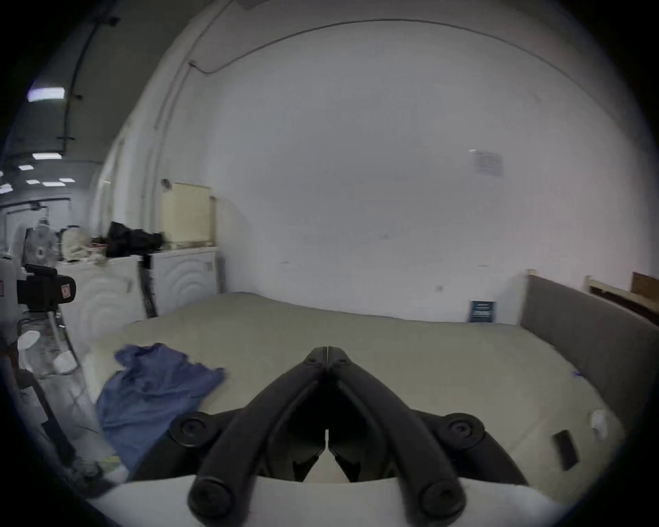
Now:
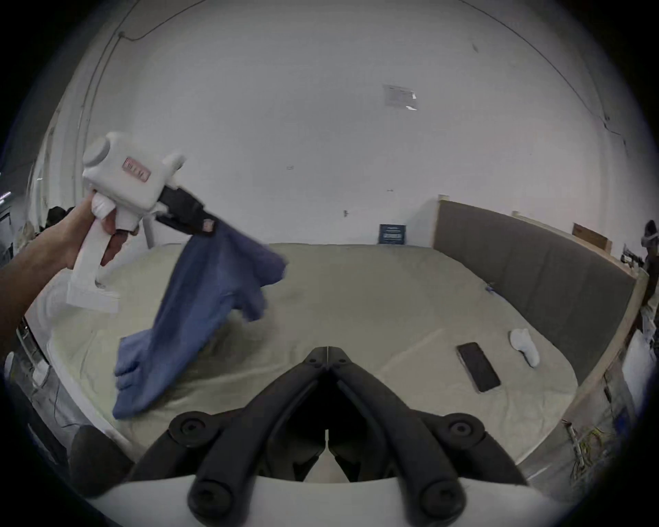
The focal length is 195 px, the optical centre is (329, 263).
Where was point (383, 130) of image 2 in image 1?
[478, 200]
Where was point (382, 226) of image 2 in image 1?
[473, 303]
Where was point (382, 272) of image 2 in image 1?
[484, 360]
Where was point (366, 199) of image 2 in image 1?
[460, 275]
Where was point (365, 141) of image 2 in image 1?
[461, 212]
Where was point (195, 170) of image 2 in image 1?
[275, 221]
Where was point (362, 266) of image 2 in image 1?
[463, 352]
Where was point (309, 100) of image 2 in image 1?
[405, 163]
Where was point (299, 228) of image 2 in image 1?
[390, 301]
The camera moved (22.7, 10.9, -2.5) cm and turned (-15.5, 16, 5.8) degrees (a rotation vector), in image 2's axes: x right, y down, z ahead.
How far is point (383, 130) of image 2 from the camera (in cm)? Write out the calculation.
Same point in image 1: (478, 200)
Lens distortion: too large to triangulate
Depth by eye ≈ 96.1 cm
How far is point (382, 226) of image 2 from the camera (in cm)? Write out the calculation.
Same point in image 1: (473, 303)
Lens distortion: too large to triangulate
Depth by eye ≈ 119.0 cm
